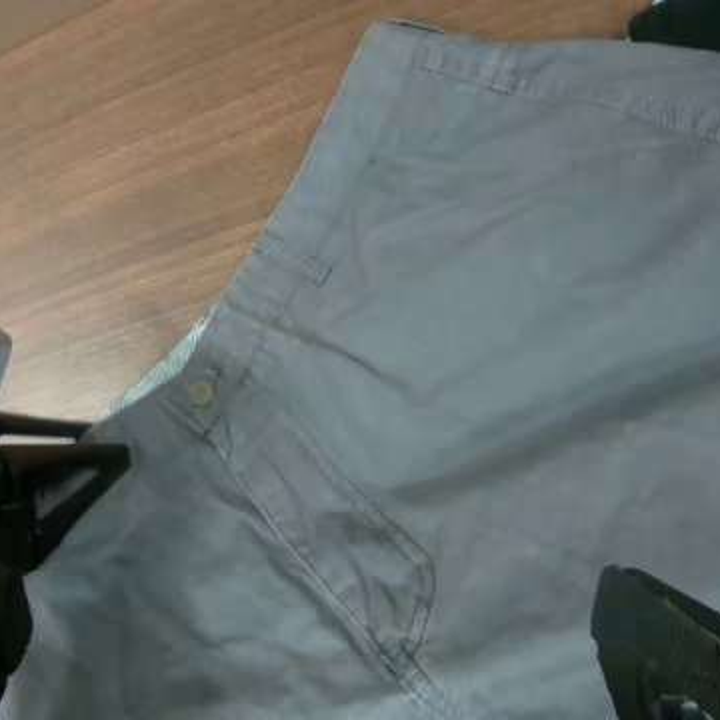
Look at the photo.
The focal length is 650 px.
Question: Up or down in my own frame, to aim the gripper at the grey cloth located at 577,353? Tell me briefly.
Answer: Move down.

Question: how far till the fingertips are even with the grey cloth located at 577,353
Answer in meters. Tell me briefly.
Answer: Around 0.20 meters forward.

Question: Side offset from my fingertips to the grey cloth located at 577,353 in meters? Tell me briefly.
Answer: About 0.12 meters right.

